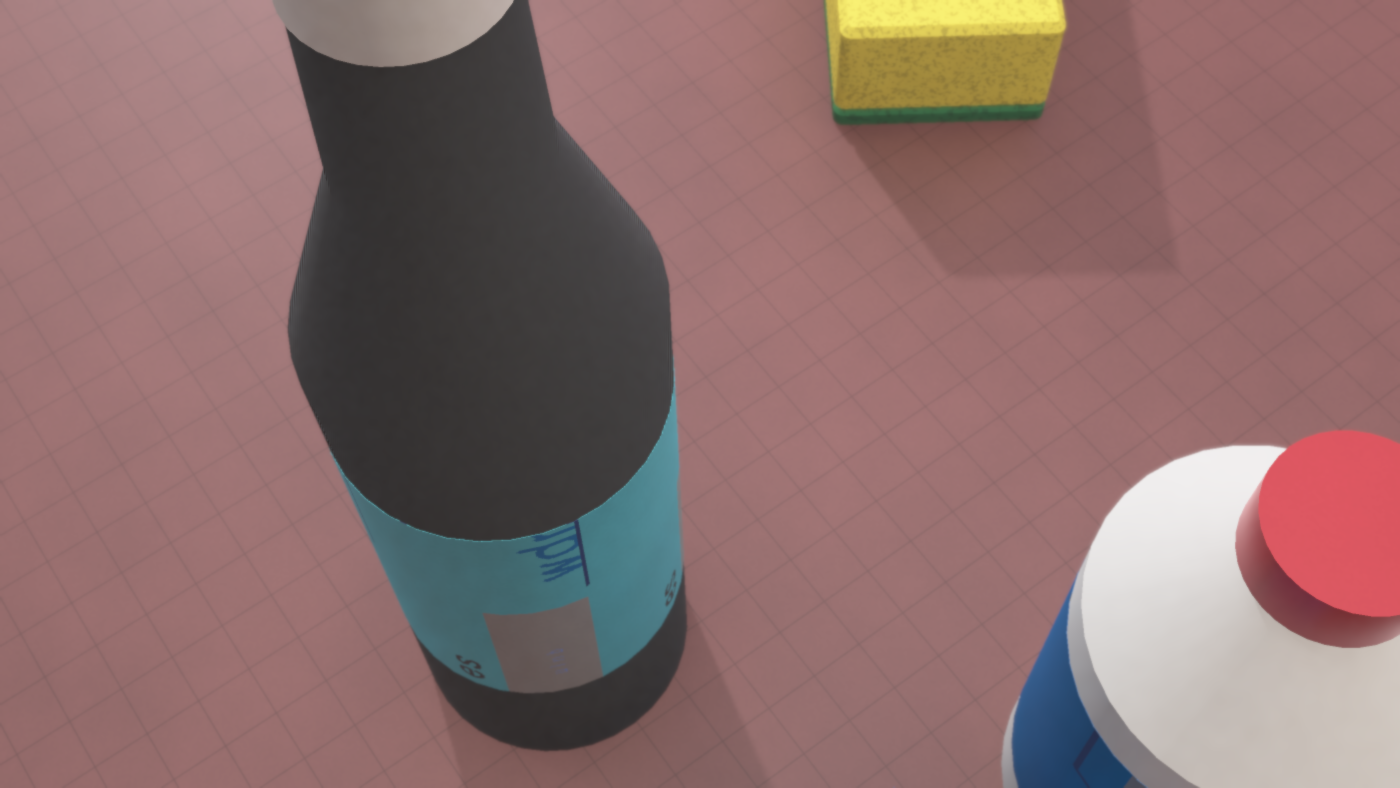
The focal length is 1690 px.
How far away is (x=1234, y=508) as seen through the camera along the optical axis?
27.0cm

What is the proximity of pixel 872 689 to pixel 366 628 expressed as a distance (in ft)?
0.380

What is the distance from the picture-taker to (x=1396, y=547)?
0.246m

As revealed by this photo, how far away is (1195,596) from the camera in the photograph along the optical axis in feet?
0.876

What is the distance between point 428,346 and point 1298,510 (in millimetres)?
129

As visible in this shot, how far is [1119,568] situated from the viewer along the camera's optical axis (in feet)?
0.927

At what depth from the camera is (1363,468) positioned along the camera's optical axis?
0.827ft

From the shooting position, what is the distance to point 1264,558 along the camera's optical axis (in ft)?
0.816

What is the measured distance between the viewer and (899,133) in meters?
0.451

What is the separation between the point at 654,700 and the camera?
0.374 metres

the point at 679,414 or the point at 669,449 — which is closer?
the point at 669,449

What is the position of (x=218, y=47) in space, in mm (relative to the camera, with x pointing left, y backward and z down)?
(134, -468, -96)

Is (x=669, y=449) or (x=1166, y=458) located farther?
(x=1166, y=458)

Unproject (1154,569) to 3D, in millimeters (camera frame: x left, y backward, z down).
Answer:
(-74, -276, 29)

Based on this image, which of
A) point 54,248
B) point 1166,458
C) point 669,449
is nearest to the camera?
point 669,449

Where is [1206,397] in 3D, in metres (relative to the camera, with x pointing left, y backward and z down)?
(-0.124, -0.411, 0.001)

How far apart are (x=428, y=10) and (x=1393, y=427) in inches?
11.87

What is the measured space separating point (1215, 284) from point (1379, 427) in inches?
2.08

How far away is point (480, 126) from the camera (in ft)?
0.671

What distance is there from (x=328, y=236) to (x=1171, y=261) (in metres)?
0.263

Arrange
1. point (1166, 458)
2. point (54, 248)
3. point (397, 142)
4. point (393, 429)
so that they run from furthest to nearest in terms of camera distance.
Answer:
point (54, 248) > point (1166, 458) > point (393, 429) > point (397, 142)

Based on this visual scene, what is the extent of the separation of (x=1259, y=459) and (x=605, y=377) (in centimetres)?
11.7

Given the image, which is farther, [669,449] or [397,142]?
[669,449]
